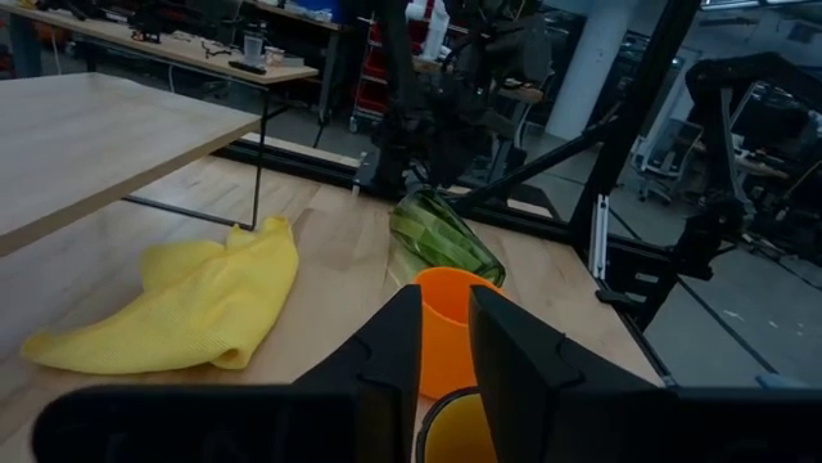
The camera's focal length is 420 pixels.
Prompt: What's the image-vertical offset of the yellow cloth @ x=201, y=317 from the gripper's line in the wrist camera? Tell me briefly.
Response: Roughly 12.5 centimeters down.

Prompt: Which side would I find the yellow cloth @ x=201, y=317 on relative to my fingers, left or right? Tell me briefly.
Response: My answer: left.

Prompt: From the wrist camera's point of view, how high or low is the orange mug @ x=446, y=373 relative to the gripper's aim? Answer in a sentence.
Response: Move 17.3 centimeters down.

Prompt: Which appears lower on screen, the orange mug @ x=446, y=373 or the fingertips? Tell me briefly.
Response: In the 2D image, the orange mug @ x=446, y=373 appears lower than the fingertips.

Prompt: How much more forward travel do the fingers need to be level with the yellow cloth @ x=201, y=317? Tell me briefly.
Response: Around 20.1 centimeters forward.

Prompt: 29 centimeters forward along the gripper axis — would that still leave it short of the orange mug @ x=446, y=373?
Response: no

